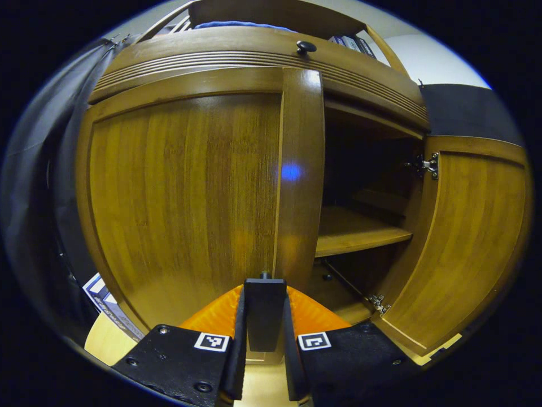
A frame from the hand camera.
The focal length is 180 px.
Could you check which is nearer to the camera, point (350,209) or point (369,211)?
point (369,211)
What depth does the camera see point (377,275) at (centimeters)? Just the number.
35.2
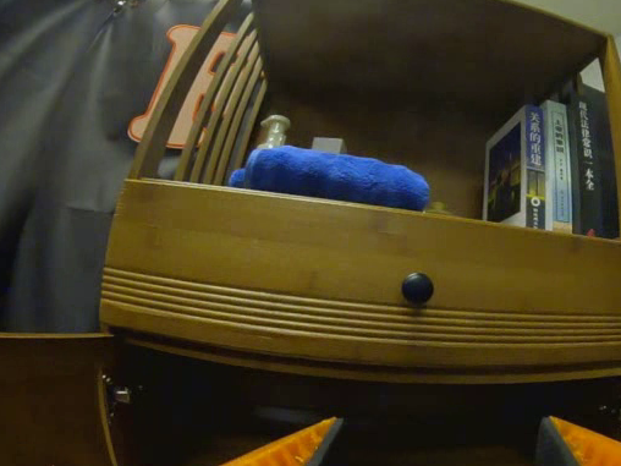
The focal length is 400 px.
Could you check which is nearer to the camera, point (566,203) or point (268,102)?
point (566,203)
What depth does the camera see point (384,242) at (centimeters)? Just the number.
31.0
